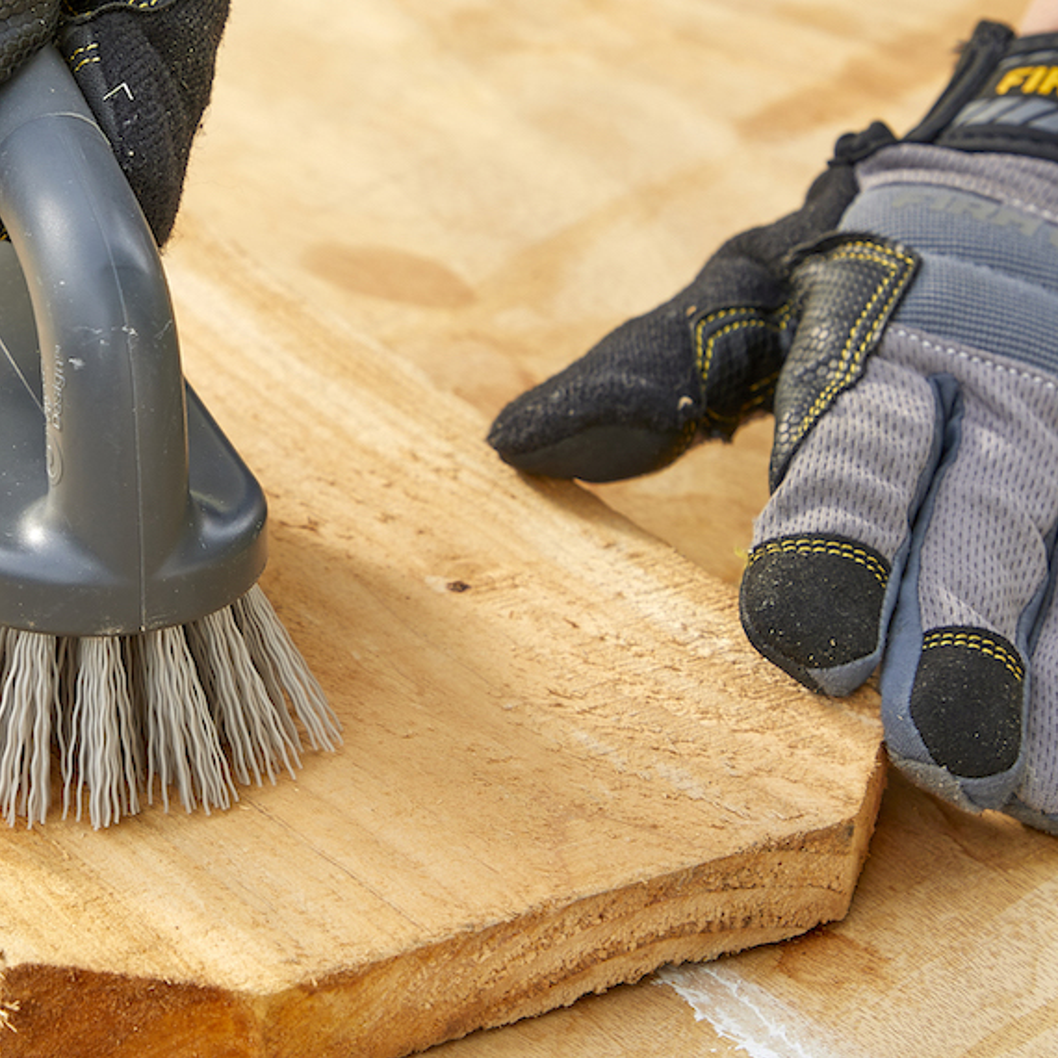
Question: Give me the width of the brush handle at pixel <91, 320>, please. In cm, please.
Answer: 2.5 centimeters

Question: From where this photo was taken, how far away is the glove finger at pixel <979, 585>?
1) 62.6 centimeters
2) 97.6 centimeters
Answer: 1) 62.6 centimeters

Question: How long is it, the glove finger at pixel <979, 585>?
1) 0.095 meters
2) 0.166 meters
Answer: 1) 0.095 meters

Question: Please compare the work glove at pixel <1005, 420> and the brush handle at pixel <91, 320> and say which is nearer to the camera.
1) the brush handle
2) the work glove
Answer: 1) the brush handle

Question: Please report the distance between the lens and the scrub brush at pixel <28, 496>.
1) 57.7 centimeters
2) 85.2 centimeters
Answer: 1) 57.7 centimeters

